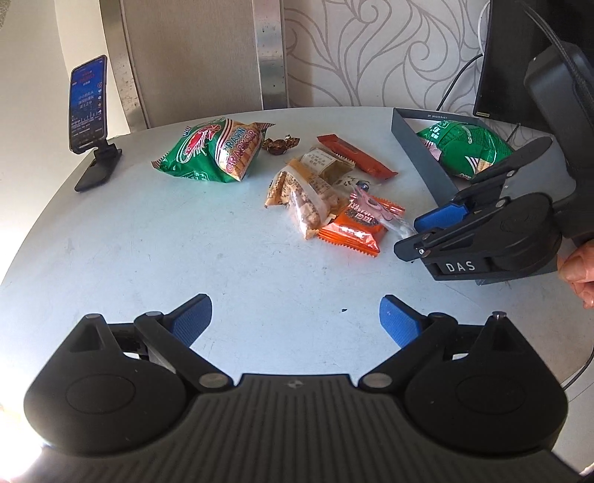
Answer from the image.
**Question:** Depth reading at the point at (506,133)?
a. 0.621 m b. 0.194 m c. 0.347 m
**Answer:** a.

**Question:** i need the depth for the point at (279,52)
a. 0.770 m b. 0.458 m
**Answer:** b.

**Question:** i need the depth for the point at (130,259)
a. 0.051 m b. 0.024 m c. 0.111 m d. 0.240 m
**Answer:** d.

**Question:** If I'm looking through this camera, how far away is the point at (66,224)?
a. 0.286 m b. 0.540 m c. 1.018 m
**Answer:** a.

